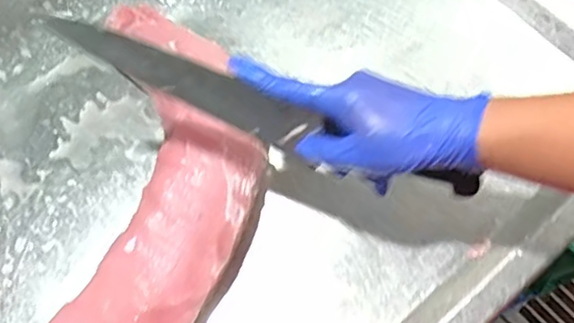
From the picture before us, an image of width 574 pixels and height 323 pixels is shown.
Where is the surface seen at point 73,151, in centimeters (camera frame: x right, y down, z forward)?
(-22.2, -1.1, 62.1)

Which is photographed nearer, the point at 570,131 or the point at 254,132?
the point at 570,131

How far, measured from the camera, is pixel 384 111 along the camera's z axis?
1.421 feet

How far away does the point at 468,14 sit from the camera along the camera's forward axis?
2.188ft

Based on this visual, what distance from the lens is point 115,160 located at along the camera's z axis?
2.012 feet

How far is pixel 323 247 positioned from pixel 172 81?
0.754 ft

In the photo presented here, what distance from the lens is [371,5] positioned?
67.6 cm

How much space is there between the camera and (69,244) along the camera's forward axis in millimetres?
579

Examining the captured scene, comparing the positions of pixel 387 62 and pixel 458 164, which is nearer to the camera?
pixel 458 164

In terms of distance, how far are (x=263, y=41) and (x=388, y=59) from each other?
140 mm

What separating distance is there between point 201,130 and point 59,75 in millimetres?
212

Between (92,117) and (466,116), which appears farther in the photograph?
(92,117)

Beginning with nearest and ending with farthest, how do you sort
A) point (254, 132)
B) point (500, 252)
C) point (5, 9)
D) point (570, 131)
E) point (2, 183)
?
point (570, 131)
point (254, 132)
point (500, 252)
point (2, 183)
point (5, 9)

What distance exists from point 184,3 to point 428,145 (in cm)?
38.2

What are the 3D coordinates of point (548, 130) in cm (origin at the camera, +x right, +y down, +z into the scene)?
(17.1, -2.0, 39.3)

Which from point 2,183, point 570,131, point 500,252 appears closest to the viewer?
point 570,131

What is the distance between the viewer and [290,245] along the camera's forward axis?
592 mm

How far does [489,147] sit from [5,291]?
1.493ft

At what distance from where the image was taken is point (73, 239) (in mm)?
581

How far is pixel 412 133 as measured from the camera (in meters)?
0.421

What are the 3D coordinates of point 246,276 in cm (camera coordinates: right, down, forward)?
(-4.0, 11.3, 58.9)

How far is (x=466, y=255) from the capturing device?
55.9cm

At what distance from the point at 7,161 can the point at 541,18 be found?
58.6 cm
